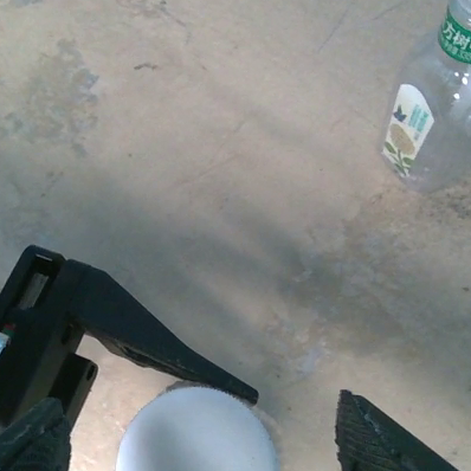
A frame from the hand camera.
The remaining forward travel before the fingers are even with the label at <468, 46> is 18 centimetres.
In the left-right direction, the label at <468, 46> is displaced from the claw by 13 centimetres right.
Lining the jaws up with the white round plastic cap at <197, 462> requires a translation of 0 centimetres left and 2 centimetres down.
